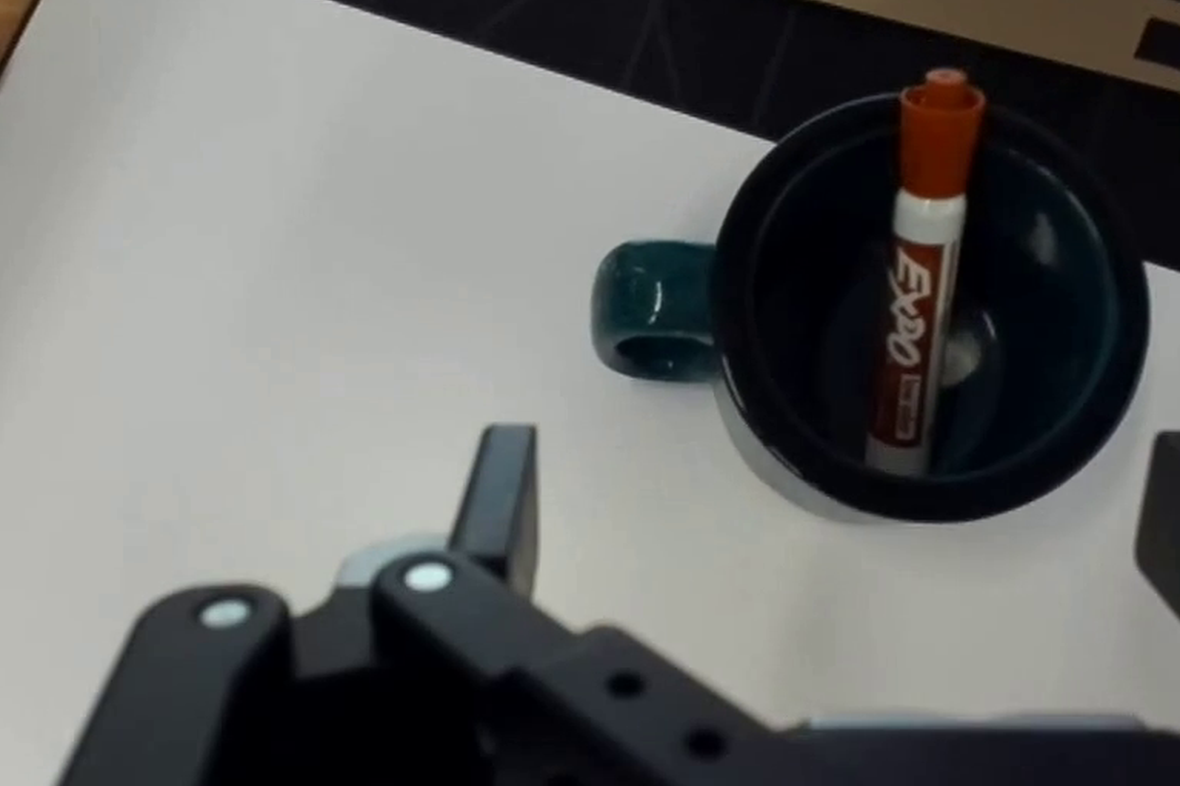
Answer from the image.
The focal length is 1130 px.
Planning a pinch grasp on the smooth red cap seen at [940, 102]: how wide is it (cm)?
1.7 centimeters
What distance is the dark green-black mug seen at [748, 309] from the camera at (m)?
0.269 meters
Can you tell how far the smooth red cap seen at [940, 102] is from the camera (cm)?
25.9 centimeters
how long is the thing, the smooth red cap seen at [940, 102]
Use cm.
3.0 centimeters
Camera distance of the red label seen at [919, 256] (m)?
0.277 meters
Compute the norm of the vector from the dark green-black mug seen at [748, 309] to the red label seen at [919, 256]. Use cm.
4.6 centimeters
